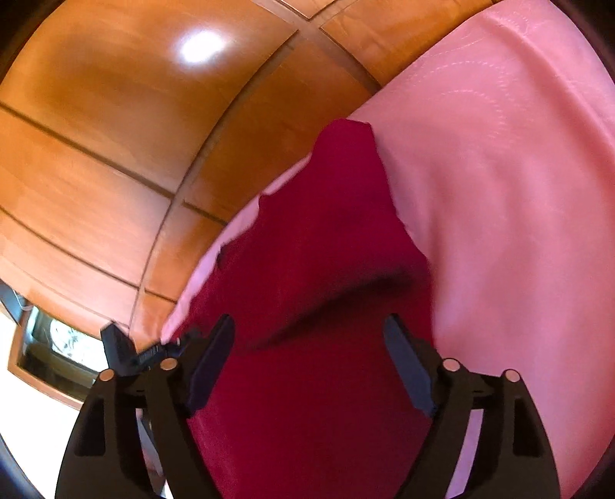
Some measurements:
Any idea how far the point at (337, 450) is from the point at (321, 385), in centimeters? The direct distance between the point at (337, 450) and the point at (321, 385) works out to 4.5 centimetres.
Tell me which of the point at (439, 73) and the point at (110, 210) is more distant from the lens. Of the point at (439, 73) and the point at (110, 210), the camera is farther from the point at (110, 210).
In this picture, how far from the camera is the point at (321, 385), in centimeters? The point at (321, 385) sits 13.3 centimetres from the camera.
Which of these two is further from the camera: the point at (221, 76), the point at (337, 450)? Given the point at (221, 76) and the point at (337, 450), the farther one from the lens is the point at (221, 76).
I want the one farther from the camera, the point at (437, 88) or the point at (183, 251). Ranking the point at (437, 88) and the point at (183, 251) by depth, the farther comes out as the point at (183, 251).
